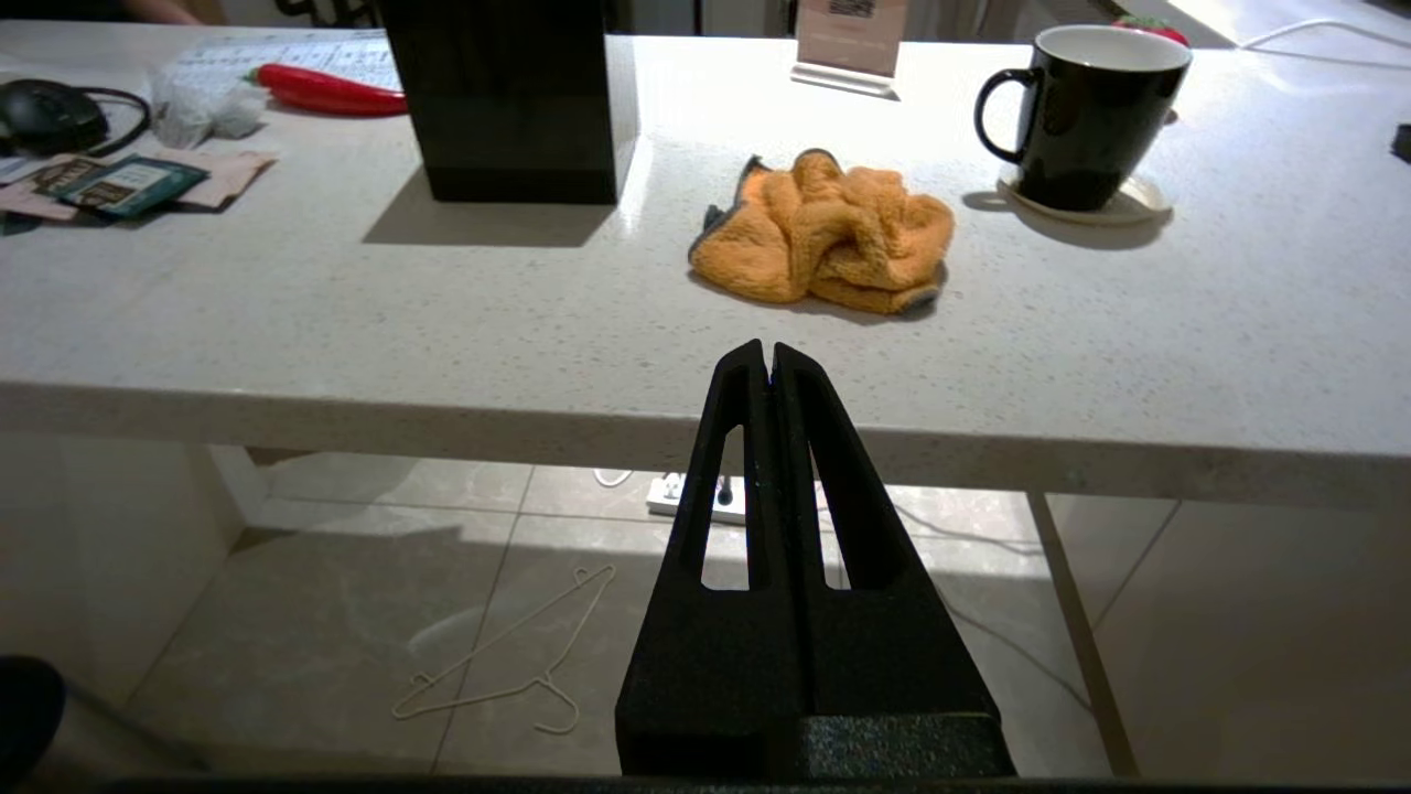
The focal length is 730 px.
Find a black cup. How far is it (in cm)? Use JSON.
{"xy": [1105, 73], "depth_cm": 42.7}
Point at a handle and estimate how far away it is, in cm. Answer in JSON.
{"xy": [1026, 75], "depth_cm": 45.9}
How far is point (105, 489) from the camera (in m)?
1.070
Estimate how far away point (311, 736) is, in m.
1.093
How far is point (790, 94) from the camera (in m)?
0.669
